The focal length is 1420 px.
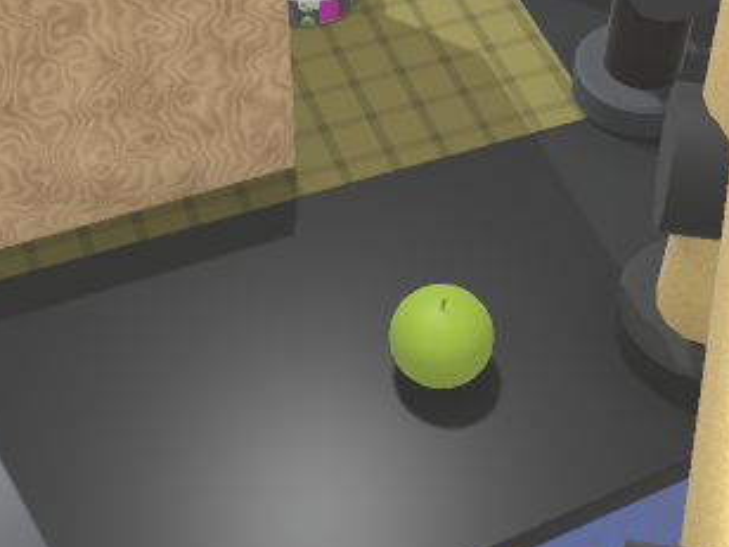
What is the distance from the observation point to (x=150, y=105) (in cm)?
102.3

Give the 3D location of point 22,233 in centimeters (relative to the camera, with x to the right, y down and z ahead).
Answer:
(-25.6, -3.1, 107.6)

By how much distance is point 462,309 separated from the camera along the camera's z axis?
967mm

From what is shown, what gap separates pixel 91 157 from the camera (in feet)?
3.42

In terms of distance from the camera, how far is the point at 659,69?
3.668 feet

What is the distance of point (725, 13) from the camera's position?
82.5 cm

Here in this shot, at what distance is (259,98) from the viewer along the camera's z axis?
1.06 metres

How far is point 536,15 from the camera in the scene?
124.4cm

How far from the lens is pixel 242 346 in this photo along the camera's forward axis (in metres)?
1.03

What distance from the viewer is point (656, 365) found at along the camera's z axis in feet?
3.23
